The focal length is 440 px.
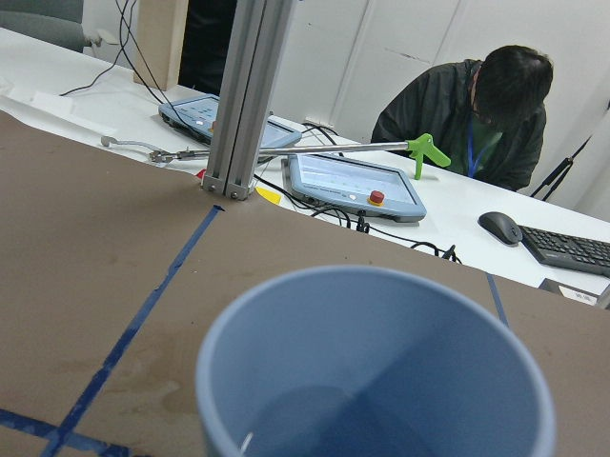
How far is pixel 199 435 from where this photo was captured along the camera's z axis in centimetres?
32.8

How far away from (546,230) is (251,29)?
0.889 m

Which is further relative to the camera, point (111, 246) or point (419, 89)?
point (419, 89)

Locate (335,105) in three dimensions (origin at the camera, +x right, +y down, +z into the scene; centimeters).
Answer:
(16.5, -67.5, 243.7)

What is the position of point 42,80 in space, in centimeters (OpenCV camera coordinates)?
(-63.0, -35.1, 105.0)

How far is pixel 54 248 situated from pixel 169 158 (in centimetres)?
44.2

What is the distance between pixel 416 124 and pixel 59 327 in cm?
128.2

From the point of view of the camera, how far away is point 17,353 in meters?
0.342

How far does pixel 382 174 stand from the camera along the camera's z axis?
1045mm

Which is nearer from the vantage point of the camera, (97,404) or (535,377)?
(535,377)

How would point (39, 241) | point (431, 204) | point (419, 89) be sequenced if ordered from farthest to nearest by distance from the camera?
point (419, 89)
point (431, 204)
point (39, 241)

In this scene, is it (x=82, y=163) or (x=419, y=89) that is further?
(x=419, y=89)

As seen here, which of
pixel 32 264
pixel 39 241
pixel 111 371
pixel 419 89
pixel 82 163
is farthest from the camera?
pixel 419 89

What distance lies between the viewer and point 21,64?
1098mm

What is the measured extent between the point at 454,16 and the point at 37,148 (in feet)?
6.903

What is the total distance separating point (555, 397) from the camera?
1.537 feet

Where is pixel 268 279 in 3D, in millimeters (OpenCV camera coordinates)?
(-43, 60, 501)

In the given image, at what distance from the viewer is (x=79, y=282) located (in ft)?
1.380

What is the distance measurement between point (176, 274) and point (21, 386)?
174 millimetres

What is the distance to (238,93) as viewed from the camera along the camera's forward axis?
0.542 metres

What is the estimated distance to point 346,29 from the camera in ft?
7.354

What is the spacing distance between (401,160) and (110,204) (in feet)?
2.827

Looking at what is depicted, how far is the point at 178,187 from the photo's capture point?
611 millimetres
